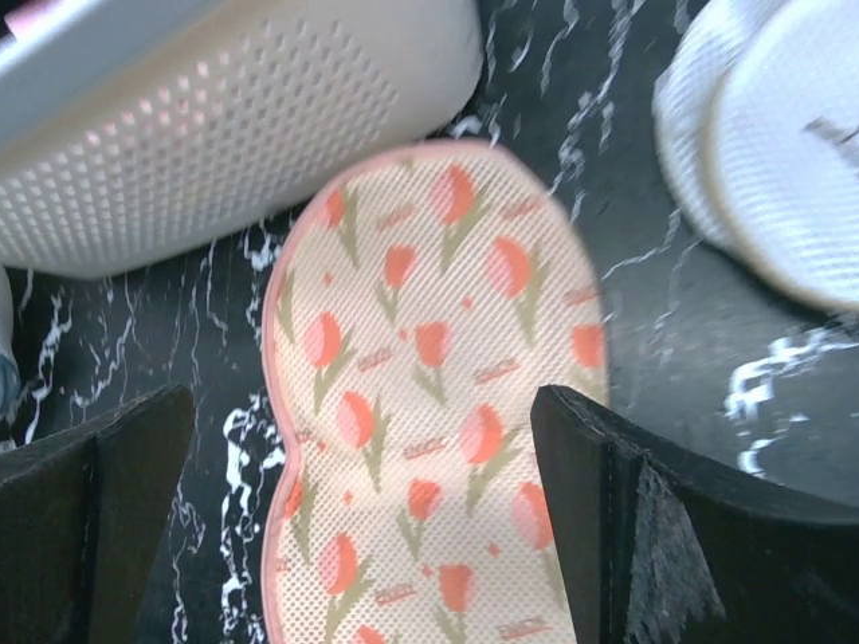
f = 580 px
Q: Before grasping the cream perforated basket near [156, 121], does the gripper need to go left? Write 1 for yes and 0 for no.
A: 1
